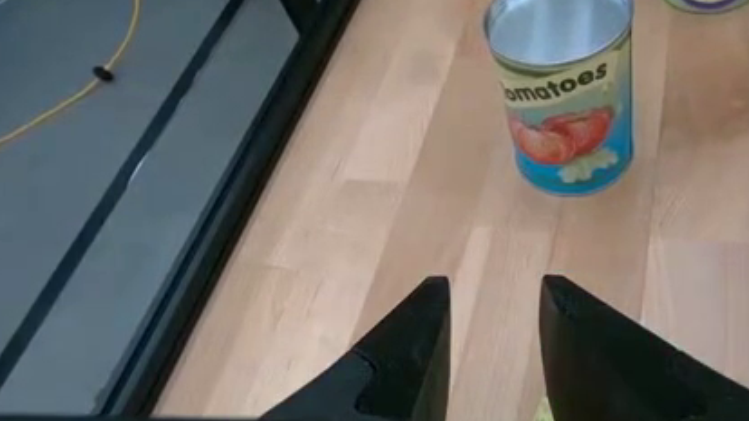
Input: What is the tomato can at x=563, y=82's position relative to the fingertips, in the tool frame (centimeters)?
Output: right 4.4, then up 1.5, then forward 16.2
